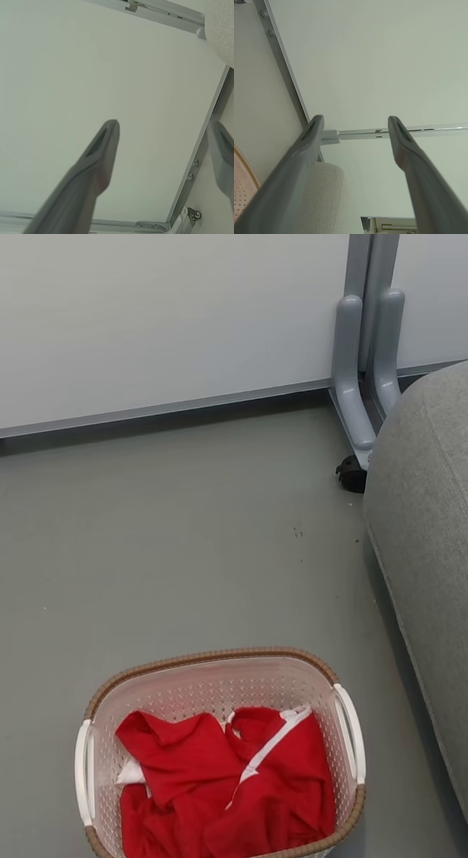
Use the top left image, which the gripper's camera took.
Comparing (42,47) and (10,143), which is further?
(10,143)

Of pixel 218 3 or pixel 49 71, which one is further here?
pixel 49 71

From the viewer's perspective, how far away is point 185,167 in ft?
3.325

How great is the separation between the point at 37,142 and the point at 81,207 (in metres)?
0.937

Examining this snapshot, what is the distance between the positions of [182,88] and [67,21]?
1.568 feet

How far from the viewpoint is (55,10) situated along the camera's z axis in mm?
752

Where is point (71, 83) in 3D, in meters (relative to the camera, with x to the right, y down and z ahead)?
(-0.166, -0.123, 0.855)

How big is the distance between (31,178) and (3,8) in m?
0.670

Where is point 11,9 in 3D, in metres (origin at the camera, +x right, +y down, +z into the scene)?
(-0.338, -0.346, 0.757)

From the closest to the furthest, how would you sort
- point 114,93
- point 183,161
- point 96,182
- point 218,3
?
point 96,182 → point 218,3 → point 114,93 → point 183,161

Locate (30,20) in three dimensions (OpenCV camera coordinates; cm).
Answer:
(-28.2, -31.7, 76.8)

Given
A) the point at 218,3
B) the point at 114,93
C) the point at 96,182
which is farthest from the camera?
the point at 114,93

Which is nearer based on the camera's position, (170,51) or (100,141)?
(100,141)

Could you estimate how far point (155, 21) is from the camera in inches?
29.60

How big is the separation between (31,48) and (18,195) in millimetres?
655

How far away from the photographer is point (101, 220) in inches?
44.45

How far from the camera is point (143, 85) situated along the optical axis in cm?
85.1

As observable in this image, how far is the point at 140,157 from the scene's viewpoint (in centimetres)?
99.0

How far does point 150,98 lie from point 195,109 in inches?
7.75

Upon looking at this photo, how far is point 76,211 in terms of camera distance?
73 mm

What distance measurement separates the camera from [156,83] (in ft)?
2.776

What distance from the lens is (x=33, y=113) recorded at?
908 mm

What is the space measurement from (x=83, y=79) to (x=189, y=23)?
0.433 m
